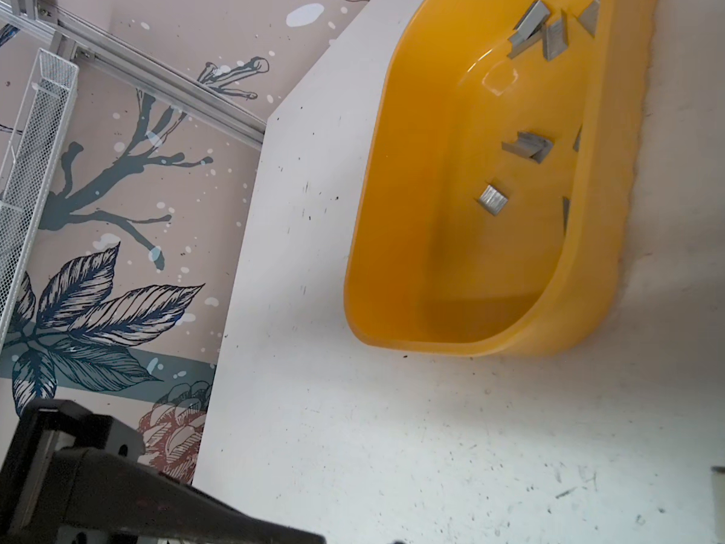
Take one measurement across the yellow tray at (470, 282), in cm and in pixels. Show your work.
Physical size ≈ 17.0 cm
Edges: (374, 139), (633, 177)
Size in the image = √((633 − 374)² + (177 − 139)²) = 262 px
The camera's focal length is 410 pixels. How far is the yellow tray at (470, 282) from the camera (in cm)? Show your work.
Distance = focal length × physical size / size in the image = 410 × 17.0 / 262 = 26.6 cm
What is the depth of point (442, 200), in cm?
32.2
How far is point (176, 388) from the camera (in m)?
0.770
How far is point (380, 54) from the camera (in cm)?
47.1
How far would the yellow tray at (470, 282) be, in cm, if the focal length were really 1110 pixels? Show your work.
Distance = focal length × physical size / size in the image = 1110 × 17.0 / 262 = 72.0 cm
